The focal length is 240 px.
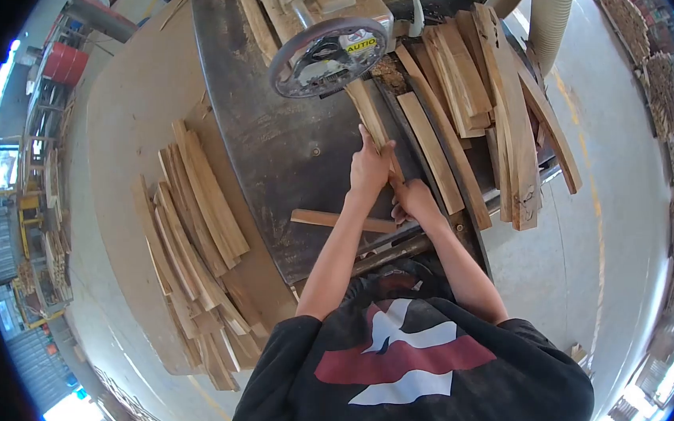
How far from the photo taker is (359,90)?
492mm

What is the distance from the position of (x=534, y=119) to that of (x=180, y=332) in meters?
1.25

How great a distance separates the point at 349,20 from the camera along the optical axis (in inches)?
9.29

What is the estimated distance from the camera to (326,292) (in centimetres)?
39.9

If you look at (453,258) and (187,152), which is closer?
(453,258)

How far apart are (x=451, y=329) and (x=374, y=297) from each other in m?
0.19

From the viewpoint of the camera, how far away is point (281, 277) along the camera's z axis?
0.58 metres

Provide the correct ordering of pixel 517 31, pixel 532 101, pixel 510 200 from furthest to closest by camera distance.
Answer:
pixel 517 31
pixel 532 101
pixel 510 200

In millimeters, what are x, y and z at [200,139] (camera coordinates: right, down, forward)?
(-375, -190, 571)

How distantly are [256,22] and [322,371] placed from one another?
2.159 ft

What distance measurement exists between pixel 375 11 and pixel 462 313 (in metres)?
0.55

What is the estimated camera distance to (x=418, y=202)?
440mm

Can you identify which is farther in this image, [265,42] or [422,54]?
[422,54]

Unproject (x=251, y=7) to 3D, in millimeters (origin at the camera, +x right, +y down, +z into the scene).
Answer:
(-215, -477, 402)

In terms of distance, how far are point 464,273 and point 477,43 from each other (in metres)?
0.49

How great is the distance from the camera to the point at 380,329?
0.33 metres

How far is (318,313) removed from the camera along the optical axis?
15.38 inches

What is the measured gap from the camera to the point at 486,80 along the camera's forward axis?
38.4 cm

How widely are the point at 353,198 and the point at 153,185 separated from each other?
605 millimetres

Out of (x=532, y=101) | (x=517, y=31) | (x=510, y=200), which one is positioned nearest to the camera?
(x=510, y=200)

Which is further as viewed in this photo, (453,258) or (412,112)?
(412,112)

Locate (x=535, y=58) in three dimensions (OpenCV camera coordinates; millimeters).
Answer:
(602, -467, 446)

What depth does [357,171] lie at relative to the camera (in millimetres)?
466
